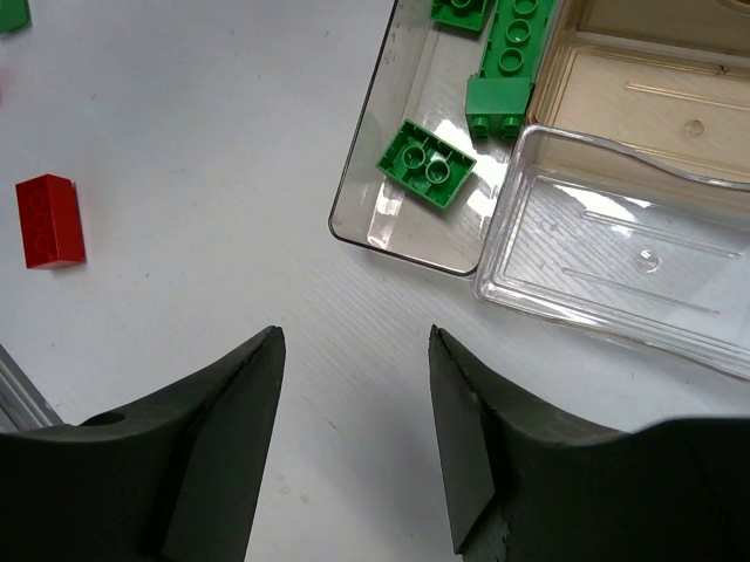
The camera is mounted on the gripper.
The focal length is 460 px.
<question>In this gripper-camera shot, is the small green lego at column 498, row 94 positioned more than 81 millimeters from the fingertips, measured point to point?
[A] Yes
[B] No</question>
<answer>[A]</answer>
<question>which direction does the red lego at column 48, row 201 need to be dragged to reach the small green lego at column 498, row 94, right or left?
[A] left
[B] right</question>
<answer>[B]</answer>
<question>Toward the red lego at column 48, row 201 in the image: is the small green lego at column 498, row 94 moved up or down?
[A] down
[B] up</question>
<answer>[A]</answer>
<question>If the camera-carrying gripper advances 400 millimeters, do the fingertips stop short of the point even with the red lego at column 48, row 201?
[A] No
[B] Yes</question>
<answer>[A]</answer>
